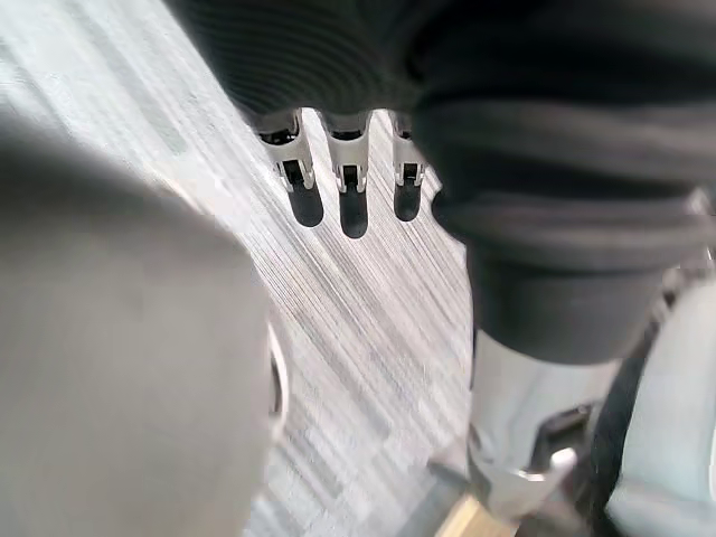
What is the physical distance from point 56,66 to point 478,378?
696 mm

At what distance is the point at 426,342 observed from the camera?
714 millimetres

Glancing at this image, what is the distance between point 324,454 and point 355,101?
23.86 inches

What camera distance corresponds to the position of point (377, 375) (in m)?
0.648

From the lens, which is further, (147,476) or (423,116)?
(147,476)

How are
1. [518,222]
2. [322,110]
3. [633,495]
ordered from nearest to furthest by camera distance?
1. [518,222]
2. [322,110]
3. [633,495]

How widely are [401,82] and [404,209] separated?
120mm

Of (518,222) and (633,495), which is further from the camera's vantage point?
(633,495)

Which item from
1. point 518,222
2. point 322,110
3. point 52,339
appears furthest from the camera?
point 52,339

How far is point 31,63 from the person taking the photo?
1.506 ft

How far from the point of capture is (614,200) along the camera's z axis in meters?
0.051

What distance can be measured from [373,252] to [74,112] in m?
0.510

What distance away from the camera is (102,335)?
4.98 inches

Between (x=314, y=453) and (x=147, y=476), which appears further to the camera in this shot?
(x=314, y=453)

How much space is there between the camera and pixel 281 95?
84mm

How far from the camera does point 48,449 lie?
0.103 m

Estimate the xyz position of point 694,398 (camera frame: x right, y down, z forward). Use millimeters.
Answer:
(664, 246, 681)

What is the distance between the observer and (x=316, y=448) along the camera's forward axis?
0.570 m

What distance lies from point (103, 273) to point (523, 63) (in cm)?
16.4

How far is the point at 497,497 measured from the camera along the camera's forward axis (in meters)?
0.091

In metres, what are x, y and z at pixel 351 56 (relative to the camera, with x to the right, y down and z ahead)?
(-0.003, -0.042, 0.064)

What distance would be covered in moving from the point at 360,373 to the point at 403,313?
0.494ft

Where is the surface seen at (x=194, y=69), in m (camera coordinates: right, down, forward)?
(-0.294, -0.352, 0.570)
